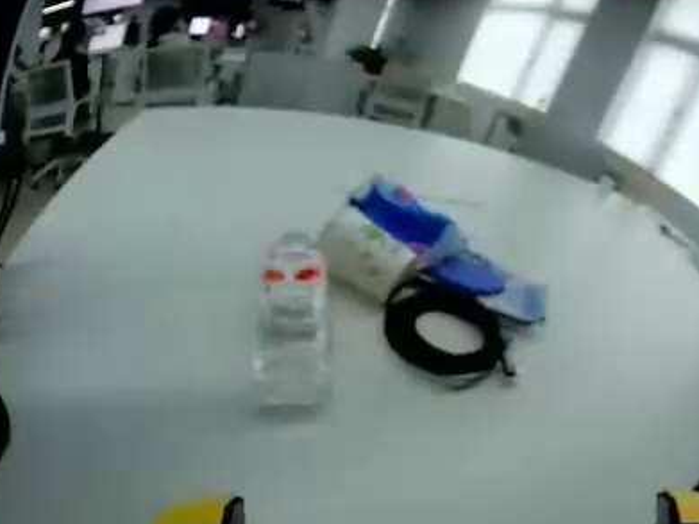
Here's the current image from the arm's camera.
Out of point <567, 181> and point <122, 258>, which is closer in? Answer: Point <122, 258>
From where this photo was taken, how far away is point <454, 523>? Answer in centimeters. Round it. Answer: 18 centimeters
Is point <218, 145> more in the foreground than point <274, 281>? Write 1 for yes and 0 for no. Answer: 0
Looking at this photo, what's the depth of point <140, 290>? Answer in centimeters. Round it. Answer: 31 centimeters
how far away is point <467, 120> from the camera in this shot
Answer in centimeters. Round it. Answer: 328 centimeters
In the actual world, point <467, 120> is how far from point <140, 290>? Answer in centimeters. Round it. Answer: 349 centimeters
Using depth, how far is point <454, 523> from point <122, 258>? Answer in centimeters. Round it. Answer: 38 centimeters
